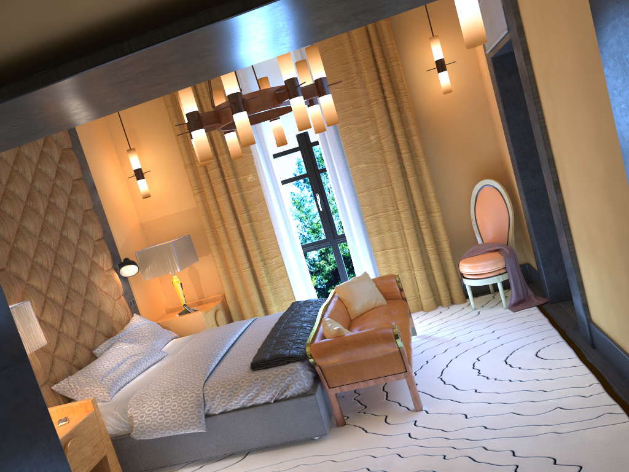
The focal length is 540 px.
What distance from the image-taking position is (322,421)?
349cm

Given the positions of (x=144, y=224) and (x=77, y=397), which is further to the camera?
(x=144, y=224)

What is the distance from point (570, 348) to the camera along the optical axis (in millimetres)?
3781

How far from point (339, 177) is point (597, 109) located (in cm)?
312

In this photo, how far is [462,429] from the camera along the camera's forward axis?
3.18 m

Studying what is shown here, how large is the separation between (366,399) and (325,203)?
102 inches

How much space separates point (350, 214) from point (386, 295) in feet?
3.38

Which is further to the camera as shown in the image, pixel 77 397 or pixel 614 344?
pixel 77 397

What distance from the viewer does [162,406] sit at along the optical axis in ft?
11.9

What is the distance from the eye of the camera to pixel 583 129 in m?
2.82

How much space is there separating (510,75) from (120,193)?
13.2ft

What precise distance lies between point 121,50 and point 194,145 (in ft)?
8.02

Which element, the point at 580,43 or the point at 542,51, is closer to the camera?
the point at 580,43

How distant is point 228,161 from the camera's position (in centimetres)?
560

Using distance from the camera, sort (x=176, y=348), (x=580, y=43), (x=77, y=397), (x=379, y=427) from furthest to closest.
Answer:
1. (x=176, y=348)
2. (x=77, y=397)
3. (x=379, y=427)
4. (x=580, y=43)

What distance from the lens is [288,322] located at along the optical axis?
169 inches

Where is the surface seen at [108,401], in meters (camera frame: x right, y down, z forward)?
(-1.48, 1.10, 3.90)

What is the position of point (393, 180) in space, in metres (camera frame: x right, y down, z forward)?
(0.78, -0.65, 5.36)

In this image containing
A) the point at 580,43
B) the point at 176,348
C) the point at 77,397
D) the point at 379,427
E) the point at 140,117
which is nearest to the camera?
the point at 580,43

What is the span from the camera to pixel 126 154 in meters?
5.97

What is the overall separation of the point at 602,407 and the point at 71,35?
3054 millimetres

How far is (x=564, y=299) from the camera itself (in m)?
4.73

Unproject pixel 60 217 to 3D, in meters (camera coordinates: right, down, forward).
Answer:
(-2.16, -0.26, 4.62)
